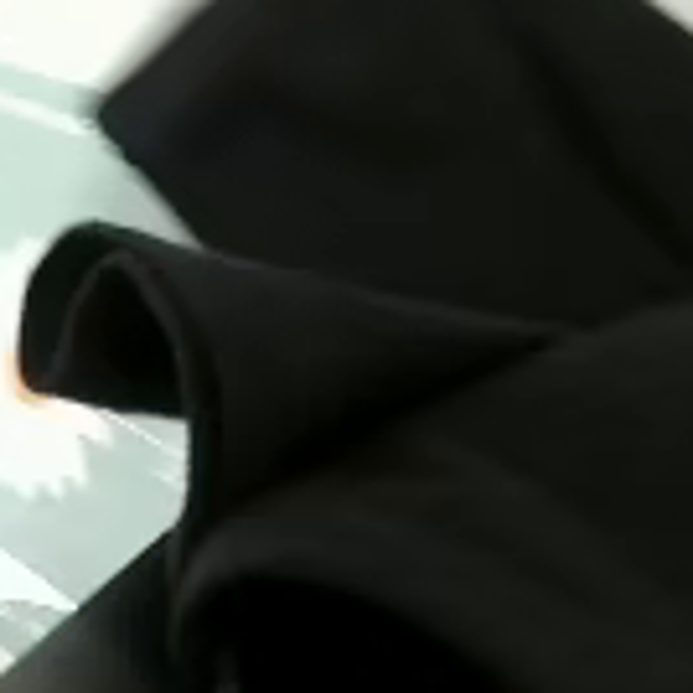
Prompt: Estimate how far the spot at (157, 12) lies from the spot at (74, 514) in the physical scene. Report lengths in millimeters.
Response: 234

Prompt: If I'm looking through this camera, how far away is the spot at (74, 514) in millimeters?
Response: 545

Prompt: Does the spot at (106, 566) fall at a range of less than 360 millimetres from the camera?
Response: no

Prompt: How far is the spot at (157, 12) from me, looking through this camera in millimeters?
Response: 525

